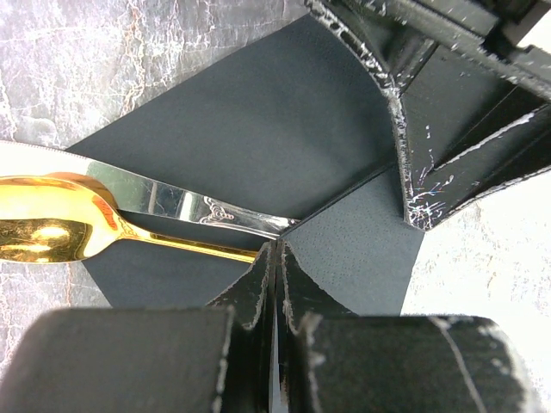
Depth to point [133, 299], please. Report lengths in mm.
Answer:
Depth: 168 mm.
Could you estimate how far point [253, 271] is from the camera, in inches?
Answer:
Somewhere near 4.3 in.
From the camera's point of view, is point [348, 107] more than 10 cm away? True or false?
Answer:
true
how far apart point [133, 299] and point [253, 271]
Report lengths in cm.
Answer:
Looks like 9.1 cm.
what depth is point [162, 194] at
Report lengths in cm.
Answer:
That's 16.3 cm.
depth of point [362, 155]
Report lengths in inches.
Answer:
Close to 6.6 in.
